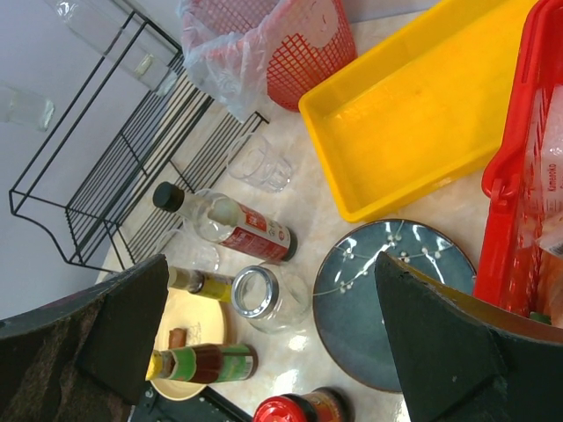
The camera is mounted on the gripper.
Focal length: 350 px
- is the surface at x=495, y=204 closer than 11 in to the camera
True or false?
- true
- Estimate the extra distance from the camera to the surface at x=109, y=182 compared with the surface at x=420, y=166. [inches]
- around 12.3 in
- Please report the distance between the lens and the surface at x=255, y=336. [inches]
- around 21.7 in
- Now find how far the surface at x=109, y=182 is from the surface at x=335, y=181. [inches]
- around 22.5 in
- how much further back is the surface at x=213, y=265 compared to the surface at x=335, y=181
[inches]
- around 6.2 in
